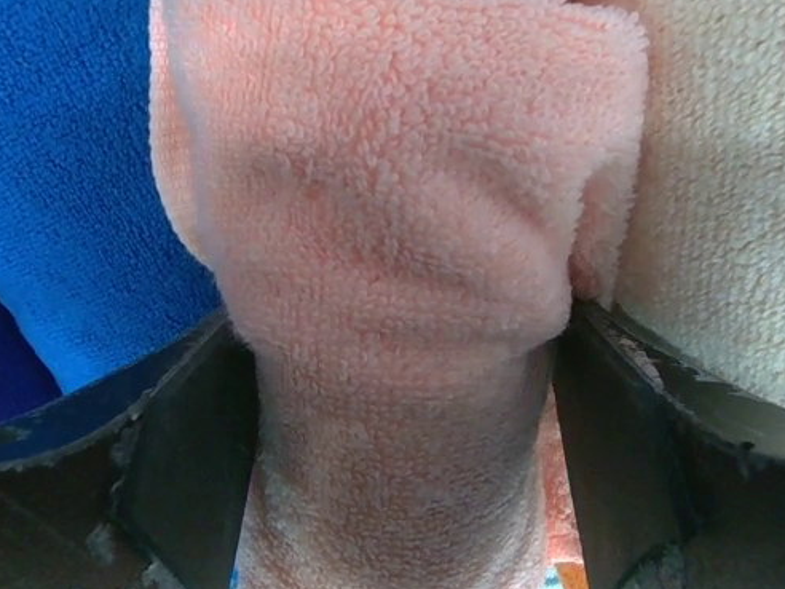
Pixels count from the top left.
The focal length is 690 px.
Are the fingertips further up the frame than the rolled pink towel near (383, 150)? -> no
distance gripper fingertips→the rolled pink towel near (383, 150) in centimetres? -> 6.3 centimetres
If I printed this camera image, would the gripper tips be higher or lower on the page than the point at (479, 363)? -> higher
